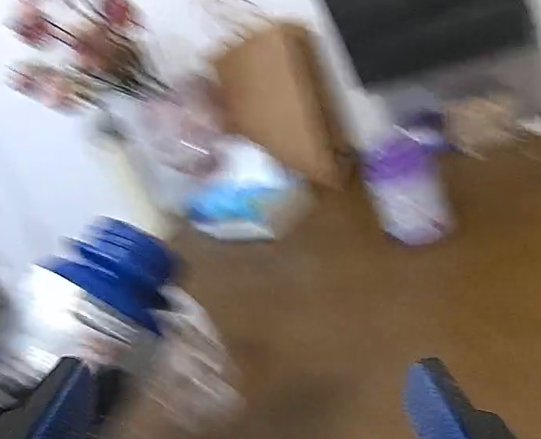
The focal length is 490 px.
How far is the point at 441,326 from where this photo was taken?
331mm

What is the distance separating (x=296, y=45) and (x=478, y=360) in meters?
0.55

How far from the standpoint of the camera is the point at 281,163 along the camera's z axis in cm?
76.6

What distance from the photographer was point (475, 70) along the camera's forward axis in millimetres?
569

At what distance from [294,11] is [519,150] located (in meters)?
0.41

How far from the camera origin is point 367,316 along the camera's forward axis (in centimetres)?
38.3

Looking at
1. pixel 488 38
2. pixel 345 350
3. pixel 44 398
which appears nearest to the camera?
pixel 44 398

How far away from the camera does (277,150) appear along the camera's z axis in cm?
76.3

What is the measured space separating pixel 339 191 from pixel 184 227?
290 mm

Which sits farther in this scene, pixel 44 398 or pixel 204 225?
pixel 204 225

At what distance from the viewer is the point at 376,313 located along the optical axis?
0.38 metres

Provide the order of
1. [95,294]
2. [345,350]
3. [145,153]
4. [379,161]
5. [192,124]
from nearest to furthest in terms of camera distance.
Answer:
[95,294] < [345,350] < [379,161] < [192,124] < [145,153]

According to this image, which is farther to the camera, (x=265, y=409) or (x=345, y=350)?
(x=345, y=350)

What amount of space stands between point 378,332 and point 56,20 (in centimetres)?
85.8

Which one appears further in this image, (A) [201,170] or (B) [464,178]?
(A) [201,170]

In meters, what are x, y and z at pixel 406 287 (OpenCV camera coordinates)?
(0.115, 0.057, 0.396)

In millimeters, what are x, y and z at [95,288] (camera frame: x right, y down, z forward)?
(-63, 25, 166)

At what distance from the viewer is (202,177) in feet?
2.78

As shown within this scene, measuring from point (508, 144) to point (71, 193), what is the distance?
3.565 ft

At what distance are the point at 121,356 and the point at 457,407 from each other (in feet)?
0.38

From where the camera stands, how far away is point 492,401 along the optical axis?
0.815 ft

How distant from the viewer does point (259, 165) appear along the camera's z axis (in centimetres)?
66.3

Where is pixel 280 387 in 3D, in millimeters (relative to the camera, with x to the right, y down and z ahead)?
(8, 125, 346)
